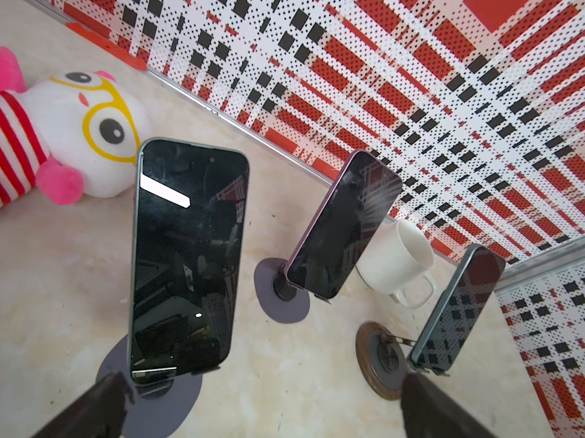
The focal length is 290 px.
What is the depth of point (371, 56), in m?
0.450
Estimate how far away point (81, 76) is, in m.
0.270
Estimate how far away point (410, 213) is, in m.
0.681
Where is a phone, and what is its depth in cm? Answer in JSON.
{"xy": [187, 260], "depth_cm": 18.7}
